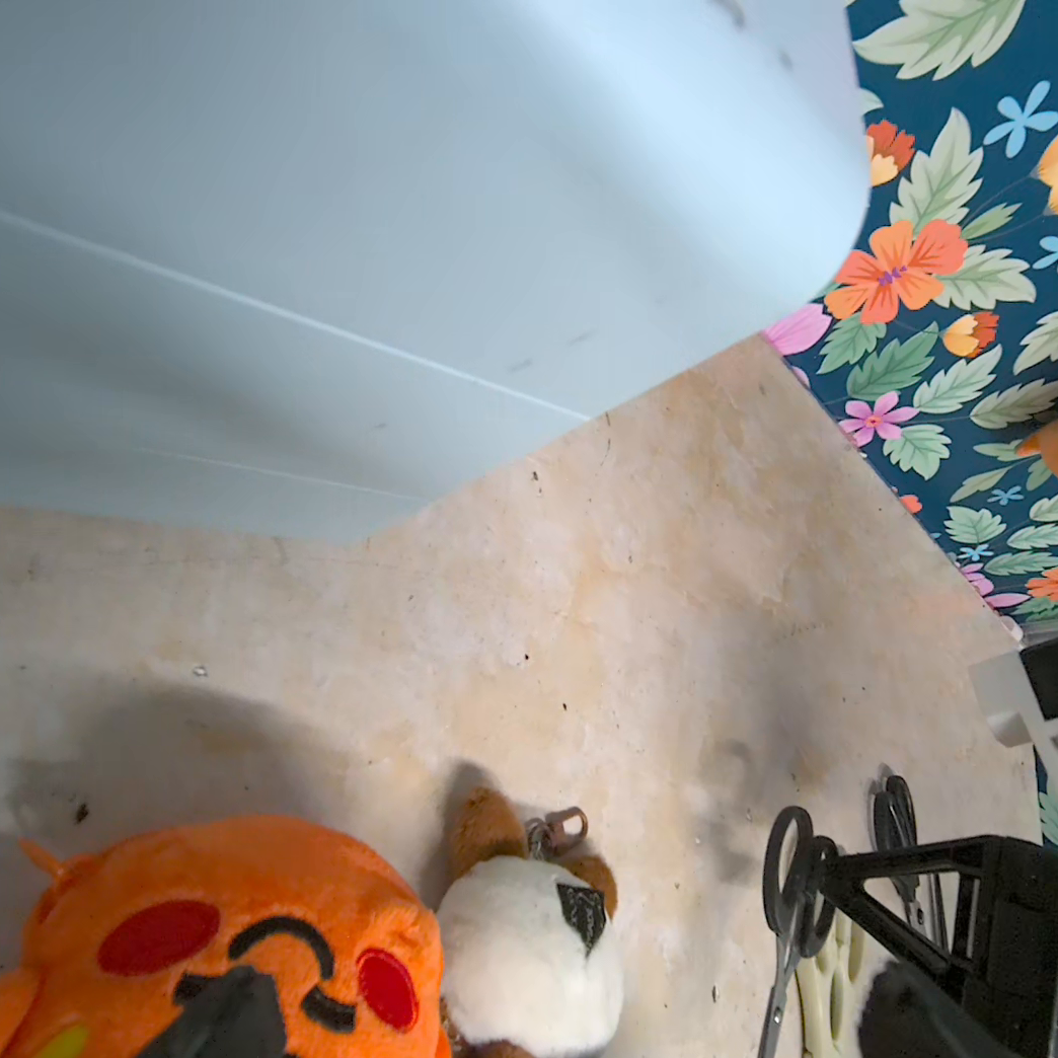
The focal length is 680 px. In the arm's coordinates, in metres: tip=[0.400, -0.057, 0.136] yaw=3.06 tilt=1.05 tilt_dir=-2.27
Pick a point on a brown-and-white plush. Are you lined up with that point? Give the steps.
Brown-and-white plush: pixel (530, 990)
Where the gripper would land if it went straight down: (253, 931)
Error right in the image ≈ 0.063 m
Error up in the image ≈ -0.016 m
Image right, in the arm's axes = (cos(yaw), sin(yaw)) = (cos(3.06), sin(3.06)) = (-0.997, 0.082)
Image up, in the arm's axes = (-sin(yaw), cos(yaw)) = (-0.082, -0.997)
Move = error right × image right + error up × image up = 0.063 × (-0.997, 0.082) + (-0.016) × (-0.082, -0.997) = (-0.061, 0.021) m
Goal = tip + move = (0.400, -0.057) + (-0.061, 0.021) = (0.339, -0.036) m
Length of the move = √((-0.061)² + 0.021²) = 0.065 m
Lined up (within 0.02 m)? 0.065 ≥ 0.02, so no
